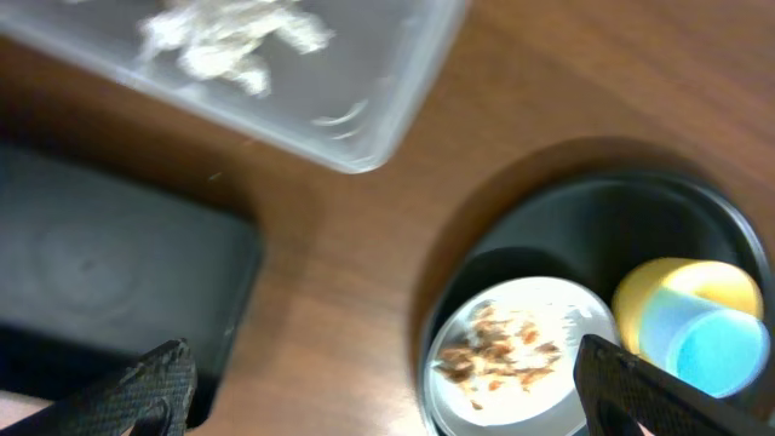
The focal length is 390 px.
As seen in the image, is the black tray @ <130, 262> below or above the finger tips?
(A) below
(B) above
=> (B)
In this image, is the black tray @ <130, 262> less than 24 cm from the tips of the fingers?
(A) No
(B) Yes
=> (A)
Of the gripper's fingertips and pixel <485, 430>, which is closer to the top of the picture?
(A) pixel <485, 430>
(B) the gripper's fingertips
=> (B)
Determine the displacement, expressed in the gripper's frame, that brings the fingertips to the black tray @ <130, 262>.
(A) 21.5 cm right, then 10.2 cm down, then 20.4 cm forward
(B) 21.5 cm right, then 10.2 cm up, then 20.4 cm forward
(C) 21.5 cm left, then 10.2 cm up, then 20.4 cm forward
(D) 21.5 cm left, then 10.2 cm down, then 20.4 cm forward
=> (D)
